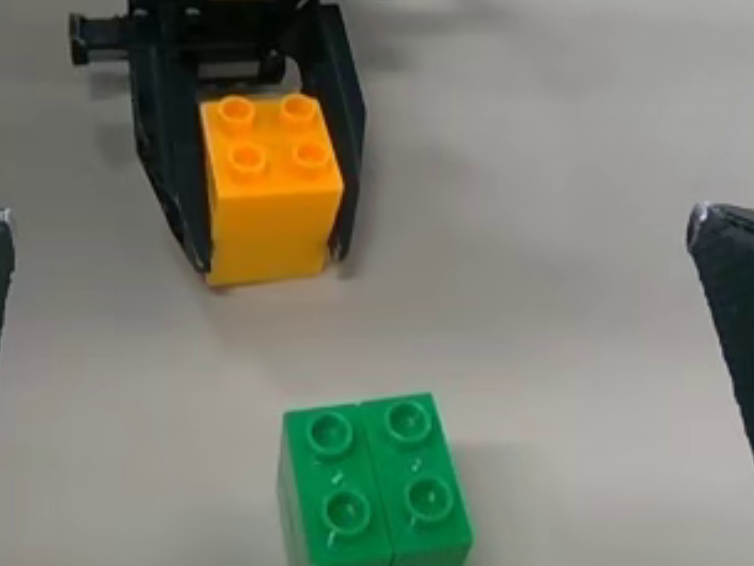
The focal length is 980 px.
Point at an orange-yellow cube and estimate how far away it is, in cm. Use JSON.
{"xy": [276, 187], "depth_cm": 23.1}
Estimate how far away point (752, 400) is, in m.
0.089
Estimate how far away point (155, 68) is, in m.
0.264
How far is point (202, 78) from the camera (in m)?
0.288
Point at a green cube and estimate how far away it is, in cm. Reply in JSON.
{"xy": [380, 537], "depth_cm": 17.8}
